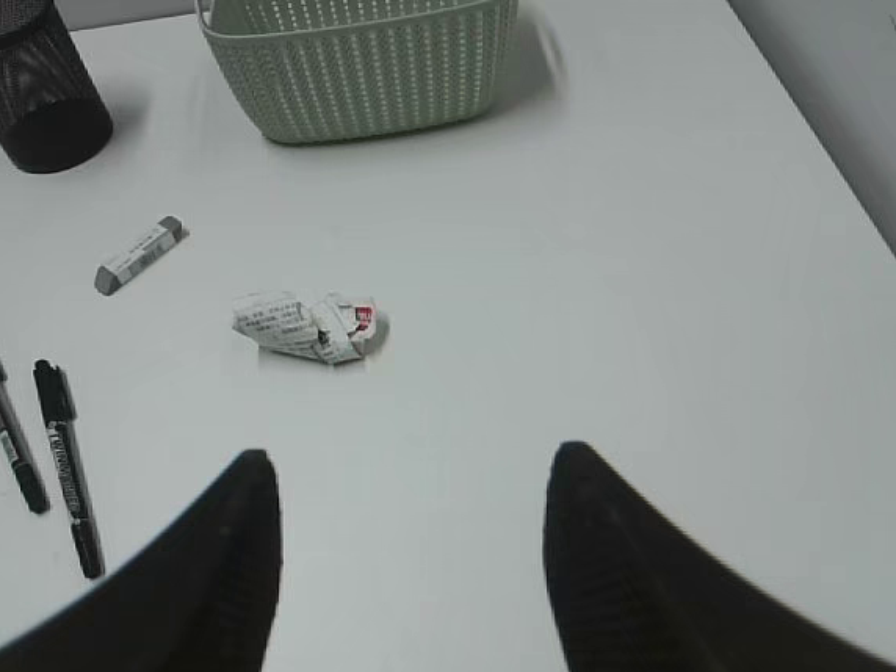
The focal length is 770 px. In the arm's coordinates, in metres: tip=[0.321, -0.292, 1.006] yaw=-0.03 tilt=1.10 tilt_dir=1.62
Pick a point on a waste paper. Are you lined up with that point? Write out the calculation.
Waste paper: at (310, 326)
Going straight down, the gripper lands: below the image
Gap right in the image ≈ -0.080 m
Gap up in the image ≈ 0.203 m
Image right, in the arm's axes = (cos(yaw), sin(yaw)) = (cos(-0.03), sin(-0.03)) = (1.000, -0.030)
Image up, in the arm's axes = (-sin(yaw), cos(yaw)) = (0.030, 1.000)
Move = gap right × image right + gap up × image up = -0.080 × (1.000, -0.030) + 0.203 × (0.030, 1.000) = (-0.074, 0.205) m
New position = tip + move = (0.321, -0.292) + (-0.074, 0.205) = (0.247, -0.087) m
Length of the move = √((-0.074)² + 0.205²) = 0.218 m
Lined up (within 0.02 m)? 0.218 ≥ 0.02, so no
